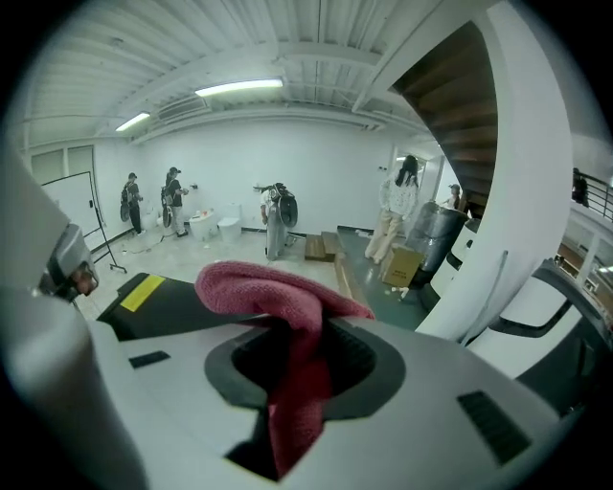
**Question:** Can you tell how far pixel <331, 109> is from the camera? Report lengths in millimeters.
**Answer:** 2136

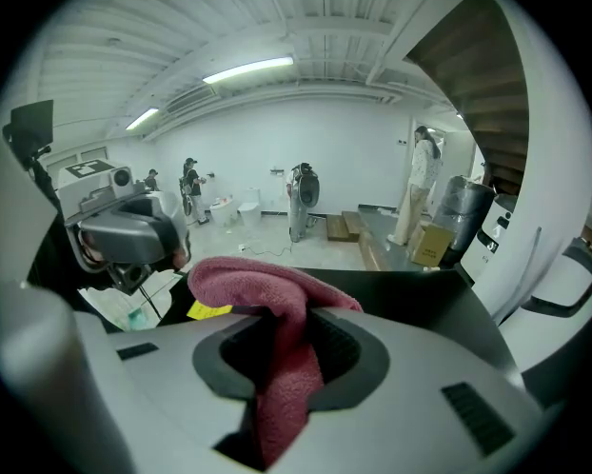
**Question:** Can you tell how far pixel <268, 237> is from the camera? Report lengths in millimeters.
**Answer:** 2819

